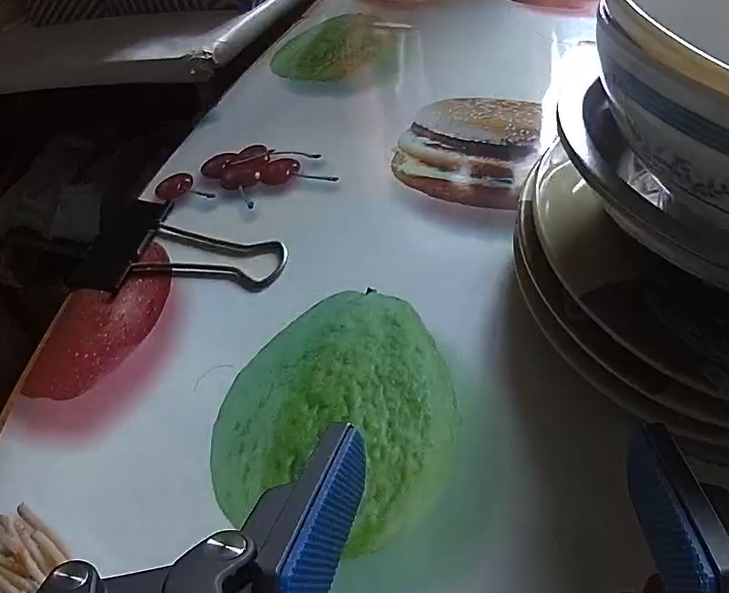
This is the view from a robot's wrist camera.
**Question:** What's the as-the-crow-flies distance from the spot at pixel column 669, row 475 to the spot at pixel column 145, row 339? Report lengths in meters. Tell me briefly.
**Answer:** Somewhere around 0.171m.

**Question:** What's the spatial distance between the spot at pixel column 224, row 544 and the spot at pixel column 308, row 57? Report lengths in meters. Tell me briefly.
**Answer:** 0.287m

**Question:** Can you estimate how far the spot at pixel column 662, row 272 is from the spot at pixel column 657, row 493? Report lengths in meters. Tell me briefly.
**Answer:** approx 0.079m

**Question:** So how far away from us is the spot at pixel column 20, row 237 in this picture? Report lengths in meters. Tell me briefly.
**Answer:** Approximately 0.714m.

